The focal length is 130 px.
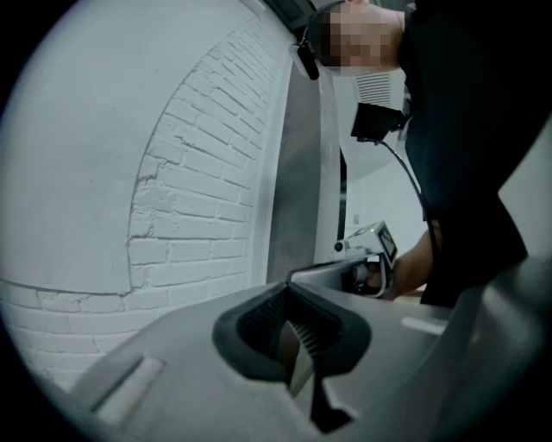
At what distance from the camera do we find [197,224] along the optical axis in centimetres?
32.2

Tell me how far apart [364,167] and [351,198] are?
843 millimetres

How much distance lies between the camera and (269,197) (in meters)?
0.543

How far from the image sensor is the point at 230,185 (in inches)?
15.84

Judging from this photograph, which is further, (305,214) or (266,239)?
(266,239)

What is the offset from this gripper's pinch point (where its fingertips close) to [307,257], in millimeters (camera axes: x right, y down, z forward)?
(97, 79, 336)

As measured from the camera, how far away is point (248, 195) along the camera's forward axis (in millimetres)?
468

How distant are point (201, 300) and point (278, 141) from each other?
70.7cm

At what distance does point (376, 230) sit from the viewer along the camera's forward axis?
0.164 meters

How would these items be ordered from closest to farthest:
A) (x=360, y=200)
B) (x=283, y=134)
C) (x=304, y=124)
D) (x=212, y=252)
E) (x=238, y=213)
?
1. (x=212, y=252)
2. (x=238, y=213)
3. (x=304, y=124)
4. (x=283, y=134)
5. (x=360, y=200)

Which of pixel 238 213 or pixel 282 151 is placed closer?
pixel 238 213

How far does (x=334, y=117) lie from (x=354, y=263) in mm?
911

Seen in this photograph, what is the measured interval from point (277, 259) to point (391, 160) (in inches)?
134.94

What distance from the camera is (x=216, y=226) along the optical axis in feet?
1.212

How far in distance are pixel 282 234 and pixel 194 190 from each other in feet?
1.131

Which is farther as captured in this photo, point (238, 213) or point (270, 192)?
point (270, 192)

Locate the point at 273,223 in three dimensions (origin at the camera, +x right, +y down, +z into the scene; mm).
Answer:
(-17, 12, 545)

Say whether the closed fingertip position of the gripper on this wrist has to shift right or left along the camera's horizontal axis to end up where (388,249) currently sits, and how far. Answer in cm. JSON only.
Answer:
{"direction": "right", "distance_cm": 15.8}

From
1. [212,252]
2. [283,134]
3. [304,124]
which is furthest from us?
[283,134]

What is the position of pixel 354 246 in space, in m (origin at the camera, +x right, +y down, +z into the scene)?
(0.124, 0.043, 0.193)

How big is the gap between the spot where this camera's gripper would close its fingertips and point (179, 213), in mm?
315

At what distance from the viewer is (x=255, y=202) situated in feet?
1.626

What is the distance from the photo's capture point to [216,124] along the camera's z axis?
330mm

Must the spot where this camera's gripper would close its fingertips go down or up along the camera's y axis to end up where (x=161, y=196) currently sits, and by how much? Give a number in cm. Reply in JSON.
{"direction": "up", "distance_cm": 10.9}

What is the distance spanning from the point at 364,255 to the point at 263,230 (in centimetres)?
40.4

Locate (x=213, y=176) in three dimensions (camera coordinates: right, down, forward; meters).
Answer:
(-0.190, -0.129, 0.351)

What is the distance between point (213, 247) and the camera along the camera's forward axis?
366 millimetres
